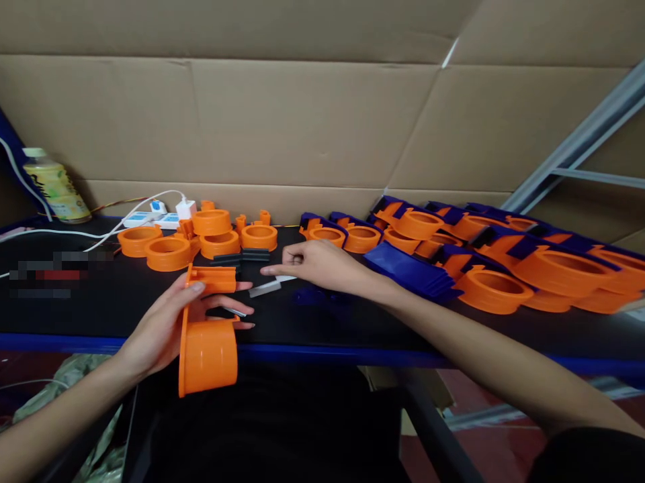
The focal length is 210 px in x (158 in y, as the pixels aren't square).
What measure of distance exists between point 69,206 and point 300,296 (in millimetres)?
553

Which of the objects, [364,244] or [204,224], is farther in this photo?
[364,244]

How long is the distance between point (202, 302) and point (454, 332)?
27.0 cm

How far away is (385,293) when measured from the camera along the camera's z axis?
257 millimetres

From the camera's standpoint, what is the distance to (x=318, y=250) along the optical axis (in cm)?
27.2

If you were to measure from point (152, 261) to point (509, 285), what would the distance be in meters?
0.580

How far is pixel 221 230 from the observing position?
0.387 metres

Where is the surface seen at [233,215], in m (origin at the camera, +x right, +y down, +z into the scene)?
(-0.223, -0.089, 0.509)

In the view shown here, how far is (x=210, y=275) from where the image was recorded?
0.238 m

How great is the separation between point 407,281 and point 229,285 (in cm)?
28.7

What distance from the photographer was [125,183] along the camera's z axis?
405 mm

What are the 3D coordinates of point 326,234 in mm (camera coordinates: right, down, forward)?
(4, -19, 469)

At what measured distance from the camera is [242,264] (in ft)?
1.188

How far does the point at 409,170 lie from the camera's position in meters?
0.534

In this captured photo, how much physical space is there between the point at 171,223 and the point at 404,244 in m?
0.513

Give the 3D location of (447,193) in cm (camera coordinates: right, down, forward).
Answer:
(28.2, -15.1, 59.9)

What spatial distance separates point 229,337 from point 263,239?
264mm

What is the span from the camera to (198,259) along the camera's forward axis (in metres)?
0.379

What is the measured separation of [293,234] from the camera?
571 mm
